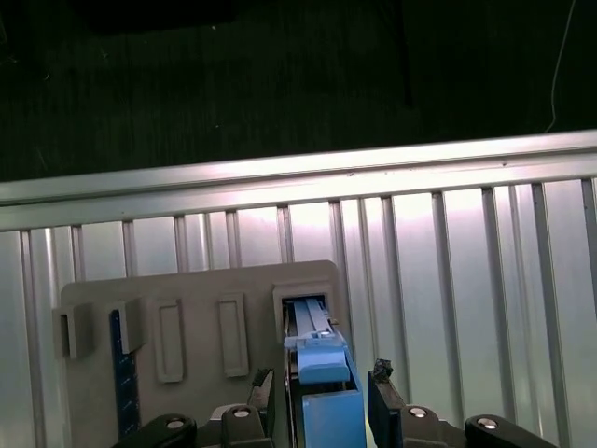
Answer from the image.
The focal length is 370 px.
the dark-blue strip at pixel (117, 374) camera distance (m) = 0.245
the spot at (126, 346) z-depth (m) = 0.248
distance from the dark-blue strip at pixel (117, 374) to the spot at (317, 178) (m) = 0.196
true distance the spot at (86, 420) to the spot at (554, 217) (m) = 0.386
line length the spot at (155, 86) to the spot at (508, 390) (m) = 1.104
the spot at (155, 86) camera distance (m) = 1.058
